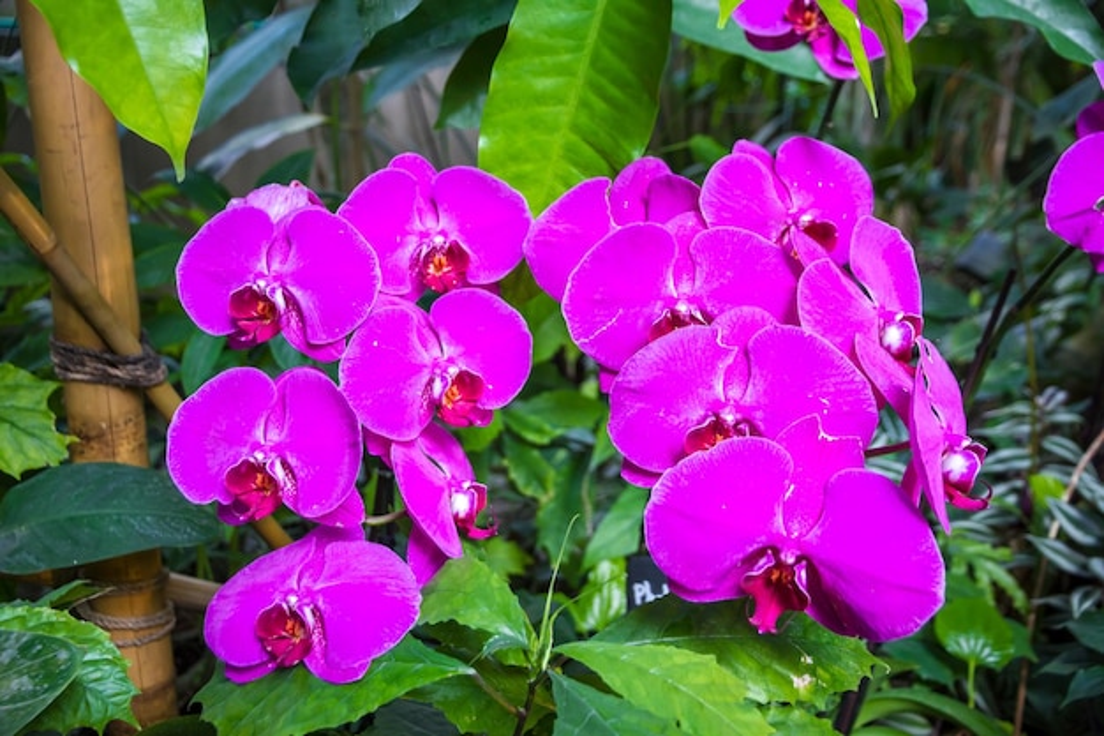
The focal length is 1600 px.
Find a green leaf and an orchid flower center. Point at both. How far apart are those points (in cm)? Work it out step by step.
Green leaf: at (755, 652), depth ≈ 64.1 cm
Orchid flower center: at (776, 588), depth ≈ 59.4 cm
Difference across the image ≈ 3.2 cm
Depth difference = 64.1 - 59.4 = 4.7 cm
Total distance = sqrt(difference across the image^2 + depth difference^2) = sqrt(3.2^2 + 4.7^2) = 5.7 cm
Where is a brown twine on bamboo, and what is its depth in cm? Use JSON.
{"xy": [108, 366], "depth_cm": 73.5}
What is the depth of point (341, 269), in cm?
62.5
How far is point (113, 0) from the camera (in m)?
0.569
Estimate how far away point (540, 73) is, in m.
0.706
